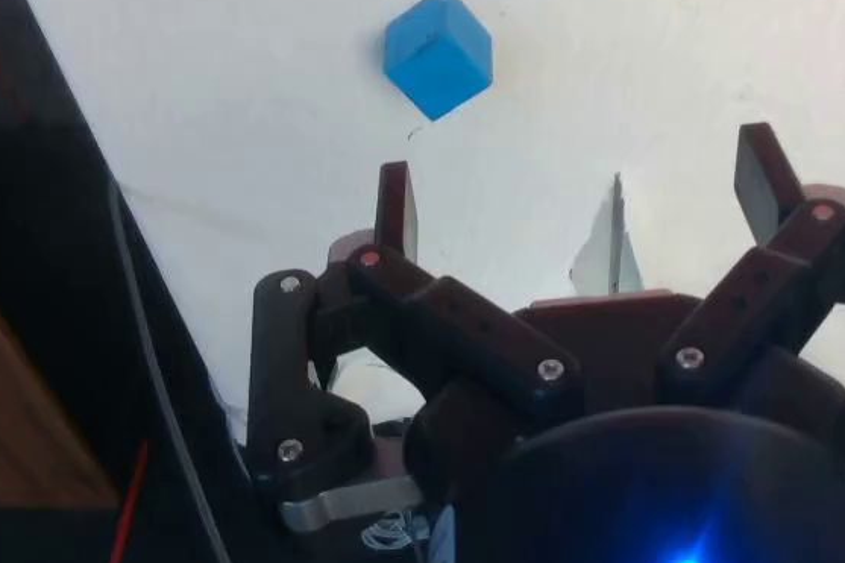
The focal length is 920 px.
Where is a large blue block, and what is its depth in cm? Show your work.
Location: (439, 52)
Endpoints: (406, 9), (468, 99)
Apparent size = sqrt((468 - 406)^2 + (99 - 9)^2) = 109 px
Real size: about 6.7 cm
Depth = focal length * real size / apparent size = 920 * 6.7 / 109 = 56.6 cm
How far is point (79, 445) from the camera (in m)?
1.64
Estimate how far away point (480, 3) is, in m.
0.58
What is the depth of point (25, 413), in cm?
155.3
